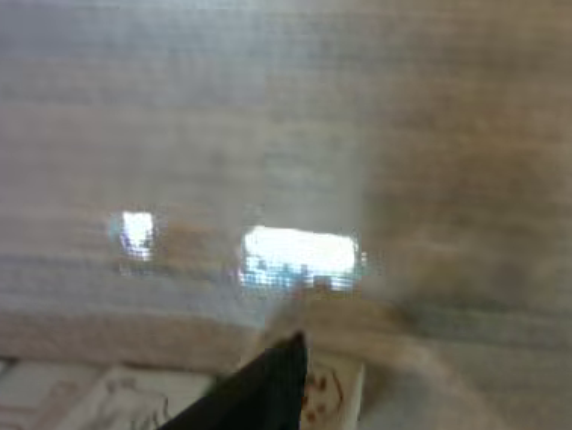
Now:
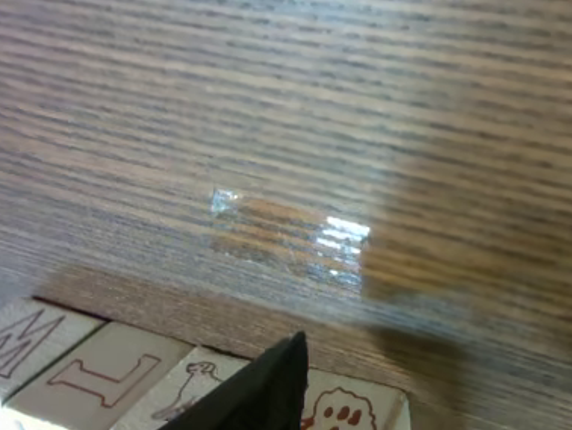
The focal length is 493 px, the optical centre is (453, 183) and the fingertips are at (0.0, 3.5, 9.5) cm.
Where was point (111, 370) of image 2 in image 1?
[25, 402]
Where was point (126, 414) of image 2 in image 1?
out of view
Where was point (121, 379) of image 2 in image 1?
[37, 408]
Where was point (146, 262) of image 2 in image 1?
[47, 296]
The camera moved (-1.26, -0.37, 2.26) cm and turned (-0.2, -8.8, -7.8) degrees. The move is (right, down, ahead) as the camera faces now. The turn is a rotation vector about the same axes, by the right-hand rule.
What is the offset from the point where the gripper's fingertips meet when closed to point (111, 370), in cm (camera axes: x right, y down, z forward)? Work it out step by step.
In image 1: (25, 402)
Lens distortion: small
With the camera's turn undone = (25, 402) rotated by (0.2, 8.8, 7.8) degrees = (122, 327)
Shift in y = 327 − 370 = -43 px
Pixels from centre = 327 − 183 = 144 px
Depth = (focal length × move down − pixels from centre × move ahead) ÷ shift = (493 × (-0.37) − 144 × 2.26) ÷ (-43) = (-182.41 − 325.44) ÷ (-43) = -507.85 ÷ (-43) = 11.8 cm
Right of the camera = (x − centre x) × depth ÷ focal length = (111 − 453) × 11.8 ÷ 493 = -8.2 cm
Down from the camera = (y − centre y) × depth ÷ focal length = (370 − 183) × 11.8 ÷ 493 = 4.5 cm
Offset = (right, down, depth) − fingertips = (-8.2, 4.5, 11.8) − (0.0, 3.5, 9.5) = (-8.2, 1.0, 2.3) cm
If I closed now, would that point be between the fingertips? no
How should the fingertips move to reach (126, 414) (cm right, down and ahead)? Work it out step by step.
In image 1: out of view, so can't triangulate
Depth by eye ≈ 11.0 cm
Right of the camera = (x − centre x) × depth ÷ focal length = (126 − 453) × 11.0 ÷ 493 = -7.3 cm
Down from the camera = (y − centre y) × depth ÷ focal length = (414 − 183) × 11.0 ÷ 493 = 5.2 cm
Offset = (right, down, depth) − fingertips = (-7.3, 5.2, 11.0) − (0.0, 3.5, 9.5) = (-7.3, 1.7, 1.5) cm
If I closed now, would that point be between the fingertips? no
